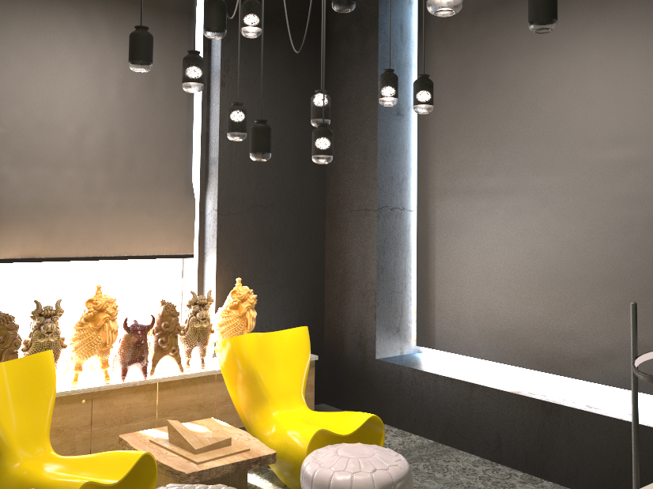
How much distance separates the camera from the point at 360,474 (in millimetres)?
3638

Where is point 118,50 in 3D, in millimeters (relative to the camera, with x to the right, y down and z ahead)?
(-1599, -1494, 5262)

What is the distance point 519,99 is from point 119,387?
3478mm

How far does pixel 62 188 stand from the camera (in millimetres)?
5054

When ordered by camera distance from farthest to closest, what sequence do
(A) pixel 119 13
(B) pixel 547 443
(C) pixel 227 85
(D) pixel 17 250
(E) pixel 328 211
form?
(E) pixel 328 211 > (C) pixel 227 85 > (A) pixel 119 13 > (D) pixel 17 250 > (B) pixel 547 443

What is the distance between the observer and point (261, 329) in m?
5.92

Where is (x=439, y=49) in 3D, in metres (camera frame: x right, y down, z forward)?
(0.95, -1.63, 5.74)

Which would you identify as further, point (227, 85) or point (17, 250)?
point (227, 85)

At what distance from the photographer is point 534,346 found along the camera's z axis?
511cm

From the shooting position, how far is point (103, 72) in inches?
205

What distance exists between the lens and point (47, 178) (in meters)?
4.99

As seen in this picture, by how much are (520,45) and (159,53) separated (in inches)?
111

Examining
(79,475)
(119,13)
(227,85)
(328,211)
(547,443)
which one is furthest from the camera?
(328,211)

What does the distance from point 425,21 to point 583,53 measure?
159cm

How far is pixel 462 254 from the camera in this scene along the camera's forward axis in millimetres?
5615

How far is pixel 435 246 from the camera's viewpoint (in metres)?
5.83

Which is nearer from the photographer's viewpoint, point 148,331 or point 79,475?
point 79,475

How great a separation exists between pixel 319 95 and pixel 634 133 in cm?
204

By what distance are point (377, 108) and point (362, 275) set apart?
140 centimetres

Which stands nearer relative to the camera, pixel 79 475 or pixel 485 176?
pixel 79 475

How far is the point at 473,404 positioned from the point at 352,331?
4.41 feet

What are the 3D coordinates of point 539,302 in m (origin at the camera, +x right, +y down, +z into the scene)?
(1.52, 0.41, 5.07)

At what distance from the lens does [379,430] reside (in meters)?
4.51
